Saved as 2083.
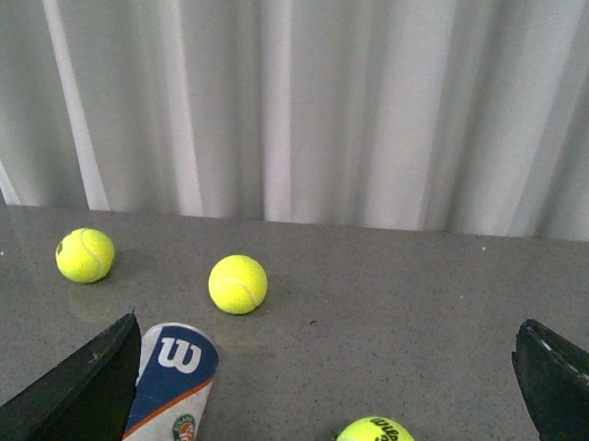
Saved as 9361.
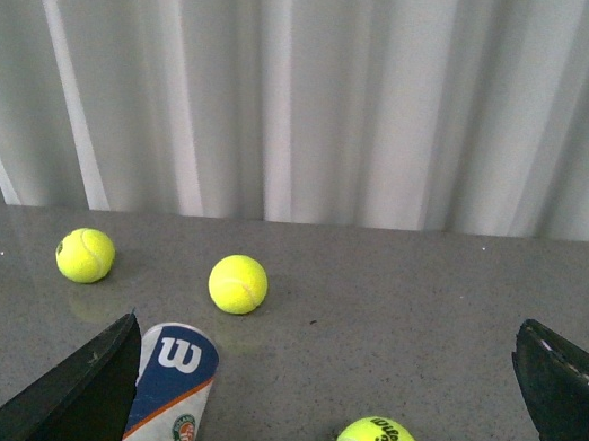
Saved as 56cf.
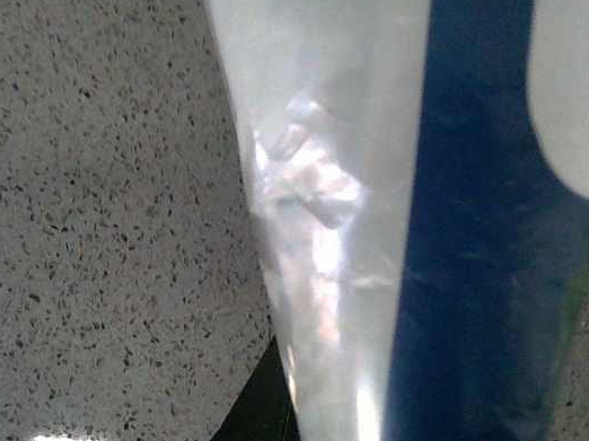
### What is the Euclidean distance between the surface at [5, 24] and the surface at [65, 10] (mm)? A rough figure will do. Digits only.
24

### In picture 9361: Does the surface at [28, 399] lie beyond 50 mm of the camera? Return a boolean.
true

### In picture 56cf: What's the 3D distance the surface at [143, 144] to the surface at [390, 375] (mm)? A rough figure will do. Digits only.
121

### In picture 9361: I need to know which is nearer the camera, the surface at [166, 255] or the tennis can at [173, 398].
tennis can at [173, 398]

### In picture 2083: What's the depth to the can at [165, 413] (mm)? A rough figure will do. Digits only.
333

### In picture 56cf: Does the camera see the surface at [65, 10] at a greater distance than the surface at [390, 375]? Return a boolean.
true

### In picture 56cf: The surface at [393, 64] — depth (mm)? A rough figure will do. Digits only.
73

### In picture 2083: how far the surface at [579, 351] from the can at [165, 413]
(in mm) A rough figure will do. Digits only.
314

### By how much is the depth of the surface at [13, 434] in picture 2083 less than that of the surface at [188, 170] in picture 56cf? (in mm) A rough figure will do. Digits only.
92

